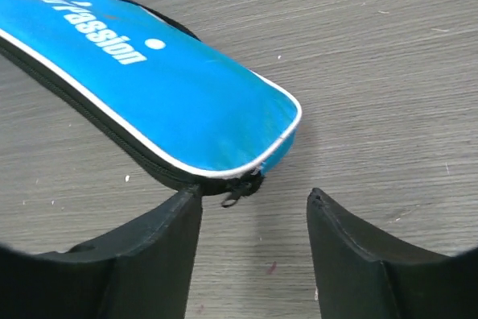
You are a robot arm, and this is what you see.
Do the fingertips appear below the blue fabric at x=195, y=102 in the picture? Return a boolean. true
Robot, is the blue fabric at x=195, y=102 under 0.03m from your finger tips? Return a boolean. false
